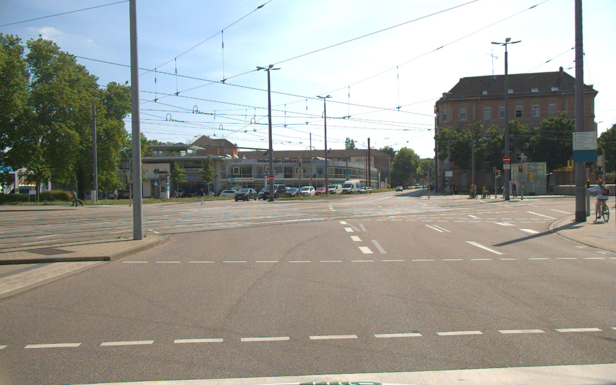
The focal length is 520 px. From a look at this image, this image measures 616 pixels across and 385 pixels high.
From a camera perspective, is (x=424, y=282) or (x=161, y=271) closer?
(x=424, y=282)

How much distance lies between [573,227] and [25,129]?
6258cm

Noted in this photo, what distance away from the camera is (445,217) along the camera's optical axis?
25.2 m

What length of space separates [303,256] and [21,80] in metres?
55.2

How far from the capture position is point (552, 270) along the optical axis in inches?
398

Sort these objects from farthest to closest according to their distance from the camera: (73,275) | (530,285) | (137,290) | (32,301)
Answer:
(73,275), (530,285), (137,290), (32,301)

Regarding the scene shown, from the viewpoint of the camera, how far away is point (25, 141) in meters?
62.3

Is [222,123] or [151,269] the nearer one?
[151,269]

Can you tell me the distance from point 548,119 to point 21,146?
72.9 m

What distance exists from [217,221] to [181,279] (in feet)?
49.7

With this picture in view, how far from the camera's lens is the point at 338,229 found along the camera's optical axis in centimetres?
1925

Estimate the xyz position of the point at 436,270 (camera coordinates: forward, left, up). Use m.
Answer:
(10.00, -2.38, -1.50)

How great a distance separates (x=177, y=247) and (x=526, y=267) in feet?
27.8

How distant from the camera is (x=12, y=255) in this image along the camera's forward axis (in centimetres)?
1132

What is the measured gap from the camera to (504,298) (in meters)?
7.36

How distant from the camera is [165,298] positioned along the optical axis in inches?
287

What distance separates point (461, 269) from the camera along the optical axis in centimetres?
1011

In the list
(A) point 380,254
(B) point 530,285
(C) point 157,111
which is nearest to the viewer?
(B) point 530,285

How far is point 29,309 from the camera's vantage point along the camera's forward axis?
661cm

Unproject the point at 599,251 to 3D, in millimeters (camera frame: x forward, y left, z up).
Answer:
(13433, -7434, -1529)

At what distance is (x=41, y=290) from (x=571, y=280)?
861 cm

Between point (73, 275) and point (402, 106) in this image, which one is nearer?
point (73, 275)

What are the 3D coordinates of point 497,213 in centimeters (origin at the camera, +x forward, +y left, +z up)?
(2808, -997, -126)
